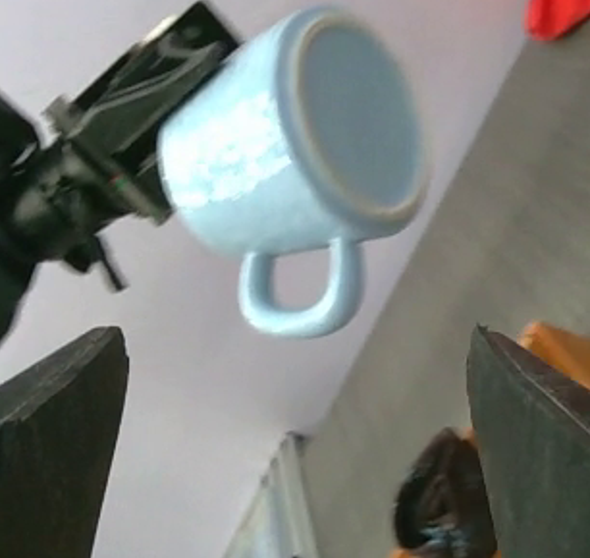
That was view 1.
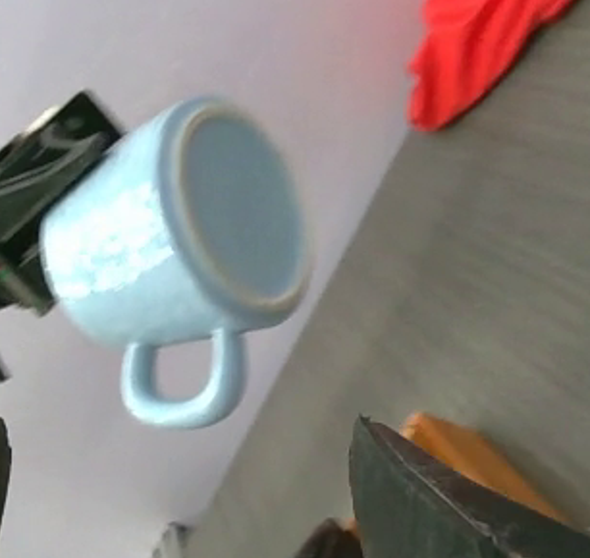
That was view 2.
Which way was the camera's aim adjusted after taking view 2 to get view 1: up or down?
down
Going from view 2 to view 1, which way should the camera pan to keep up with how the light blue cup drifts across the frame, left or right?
right
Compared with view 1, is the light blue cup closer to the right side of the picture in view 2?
no
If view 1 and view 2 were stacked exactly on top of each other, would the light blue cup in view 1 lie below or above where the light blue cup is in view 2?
above
